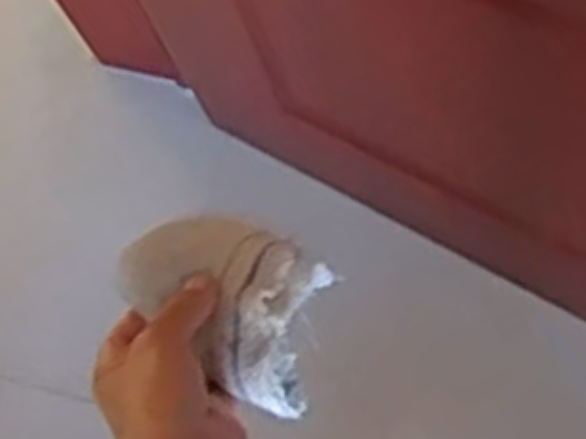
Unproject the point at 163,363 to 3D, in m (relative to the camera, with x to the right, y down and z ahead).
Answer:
(-0.056, 0.062, 0.520)

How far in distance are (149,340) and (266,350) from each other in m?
0.066

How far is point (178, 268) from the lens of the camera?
59.4cm

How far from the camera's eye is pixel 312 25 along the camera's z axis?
1094 mm

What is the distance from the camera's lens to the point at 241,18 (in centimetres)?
118.4

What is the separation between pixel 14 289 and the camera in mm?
2035

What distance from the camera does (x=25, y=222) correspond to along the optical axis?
2.100 m

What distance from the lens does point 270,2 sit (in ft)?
3.602

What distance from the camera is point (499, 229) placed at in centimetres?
131.1

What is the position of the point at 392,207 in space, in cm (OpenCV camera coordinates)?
(12.0, -1.5, 143.6)

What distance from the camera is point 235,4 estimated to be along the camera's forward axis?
3.811ft

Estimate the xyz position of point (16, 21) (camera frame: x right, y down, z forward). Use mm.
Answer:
(-500, -357, 2169)

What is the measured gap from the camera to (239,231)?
0.618 meters
